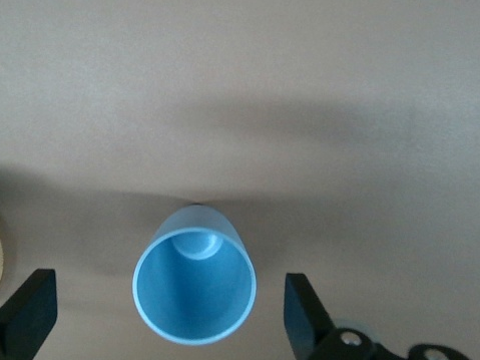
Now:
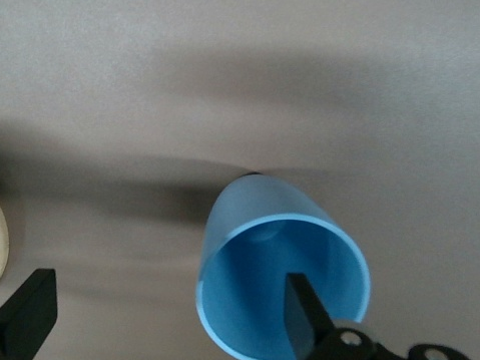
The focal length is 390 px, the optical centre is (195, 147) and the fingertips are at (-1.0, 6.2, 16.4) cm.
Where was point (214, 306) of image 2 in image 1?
[148, 294]
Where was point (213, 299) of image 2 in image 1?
[148, 288]
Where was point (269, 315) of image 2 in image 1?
[196, 308]
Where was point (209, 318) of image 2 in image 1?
[143, 304]
